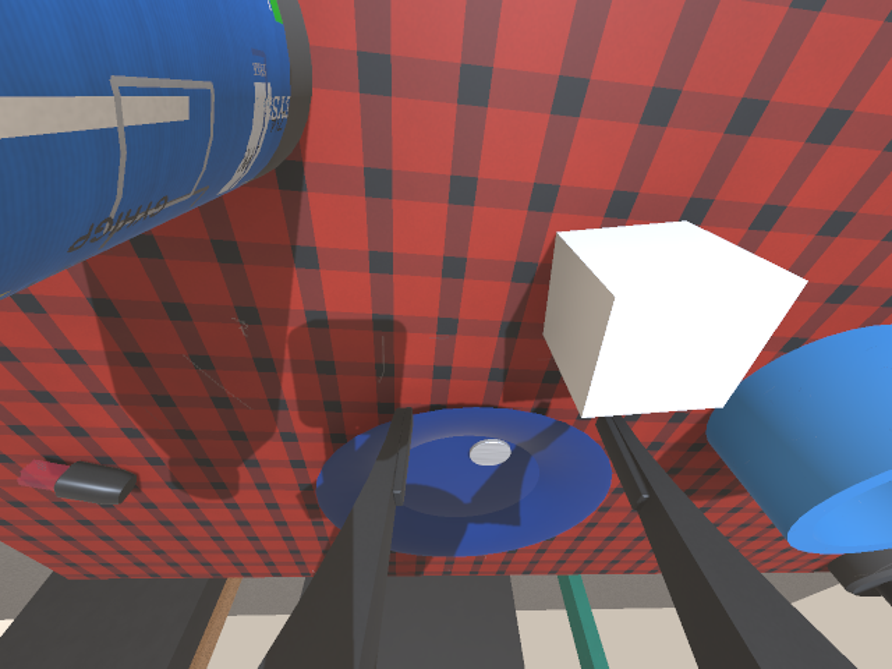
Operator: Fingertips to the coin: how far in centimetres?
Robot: 5.8 centimeters
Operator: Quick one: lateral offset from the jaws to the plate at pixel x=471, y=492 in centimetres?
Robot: left 0.6 centimeters
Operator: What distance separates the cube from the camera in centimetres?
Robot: 7.1 centimeters
